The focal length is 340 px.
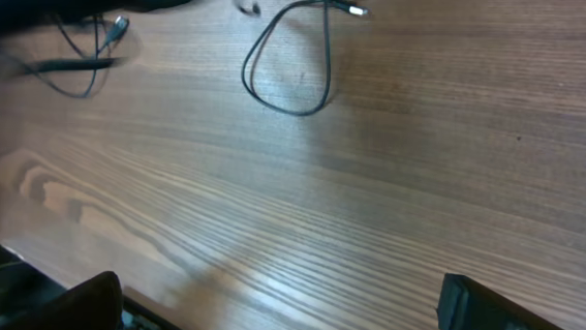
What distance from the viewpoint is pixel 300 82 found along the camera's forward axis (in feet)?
1.15

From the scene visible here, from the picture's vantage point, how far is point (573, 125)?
0.25m

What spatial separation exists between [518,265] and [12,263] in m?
2.63

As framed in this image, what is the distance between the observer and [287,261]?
374 mm

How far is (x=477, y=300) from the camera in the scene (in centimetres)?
8.0

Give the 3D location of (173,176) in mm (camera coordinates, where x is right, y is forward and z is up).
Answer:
(-162, 450, -15)

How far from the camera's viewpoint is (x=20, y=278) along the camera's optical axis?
6.658 ft

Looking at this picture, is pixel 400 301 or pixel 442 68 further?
pixel 400 301

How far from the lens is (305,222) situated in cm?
35.9

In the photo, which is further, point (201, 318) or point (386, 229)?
point (201, 318)

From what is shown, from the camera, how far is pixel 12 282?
6.560 ft

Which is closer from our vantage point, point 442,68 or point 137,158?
point 442,68

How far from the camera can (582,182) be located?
248mm

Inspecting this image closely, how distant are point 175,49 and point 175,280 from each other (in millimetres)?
315

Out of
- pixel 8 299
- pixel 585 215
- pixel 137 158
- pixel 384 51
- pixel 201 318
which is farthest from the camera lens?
pixel 8 299

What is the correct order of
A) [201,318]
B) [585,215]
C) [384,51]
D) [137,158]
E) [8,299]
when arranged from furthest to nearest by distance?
[8,299]
[137,158]
[201,318]
[384,51]
[585,215]

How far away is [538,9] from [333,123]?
0.596 ft

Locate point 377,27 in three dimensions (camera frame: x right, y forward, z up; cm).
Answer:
(7.7, 30.8, 12.6)

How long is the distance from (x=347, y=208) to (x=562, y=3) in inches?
9.11

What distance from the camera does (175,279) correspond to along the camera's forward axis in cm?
46.5

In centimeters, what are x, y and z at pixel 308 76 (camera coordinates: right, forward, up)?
(1.6, 34.4, 9.1)

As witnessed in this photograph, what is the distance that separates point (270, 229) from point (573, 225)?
0.886ft

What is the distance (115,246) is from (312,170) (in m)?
0.38
